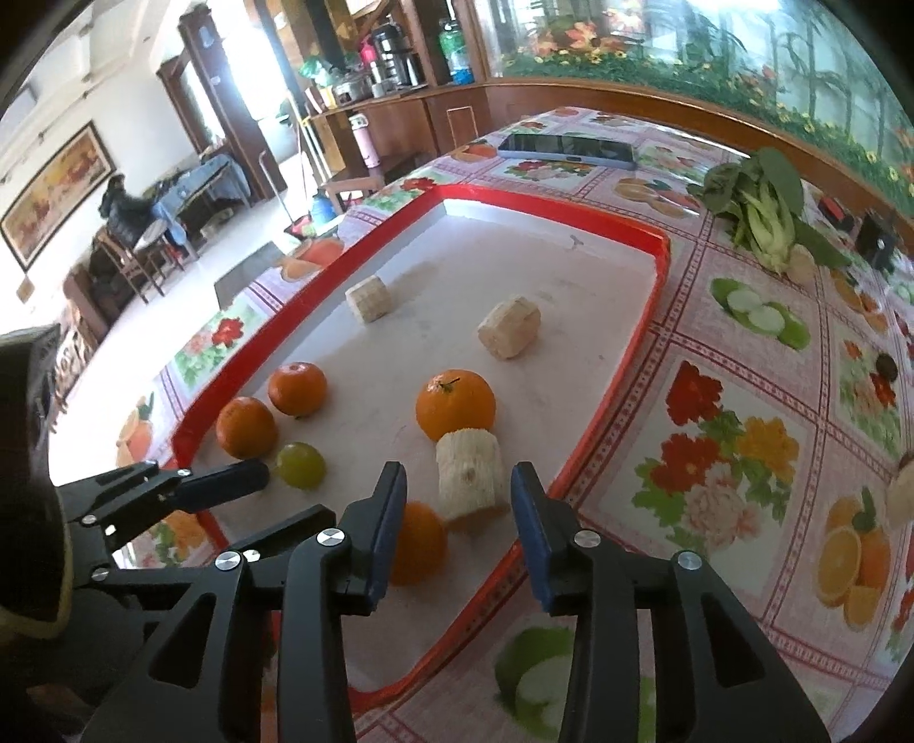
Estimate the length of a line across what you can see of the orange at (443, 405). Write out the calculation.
True size ≈ 3.6 cm
Edge pixels: (414, 411), (494, 395)
Size in pixels = √((494 − 414)² + (411 − 395)²) = 82 px
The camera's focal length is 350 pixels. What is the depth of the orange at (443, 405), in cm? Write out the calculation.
Distance from the camera = focal length × true size / size in pixels = 350 × 3.6 / 82 = 15.4 cm
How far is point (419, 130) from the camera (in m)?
1.17
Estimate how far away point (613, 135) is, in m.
0.36
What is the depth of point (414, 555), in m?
0.12
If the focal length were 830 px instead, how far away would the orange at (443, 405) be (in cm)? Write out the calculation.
Distance from the camera = focal length × true size / size in pixels = 830 × 3.6 / 82 = 36.4 cm
